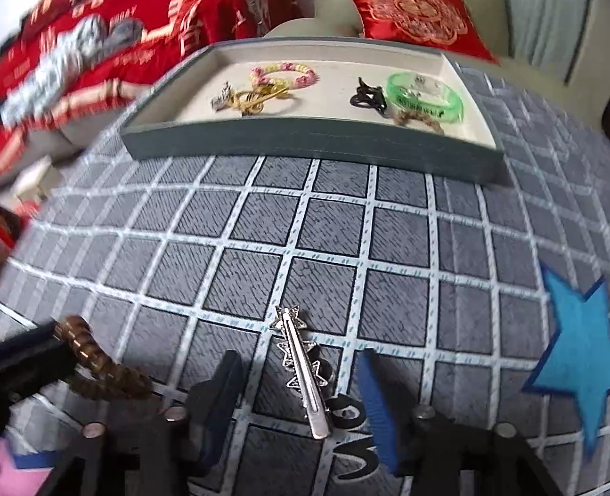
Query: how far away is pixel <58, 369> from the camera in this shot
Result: 7.7 cm
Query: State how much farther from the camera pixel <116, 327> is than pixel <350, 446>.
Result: 3.4 cm
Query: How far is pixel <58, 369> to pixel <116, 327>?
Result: 5.9 cm
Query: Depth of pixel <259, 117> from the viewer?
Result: 17.2 cm
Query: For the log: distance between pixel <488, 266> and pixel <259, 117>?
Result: 16.6 cm
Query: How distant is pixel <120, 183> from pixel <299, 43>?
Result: 25.9 cm
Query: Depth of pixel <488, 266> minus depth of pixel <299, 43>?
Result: -14.5 cm
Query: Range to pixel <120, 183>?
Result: 20.5 cm
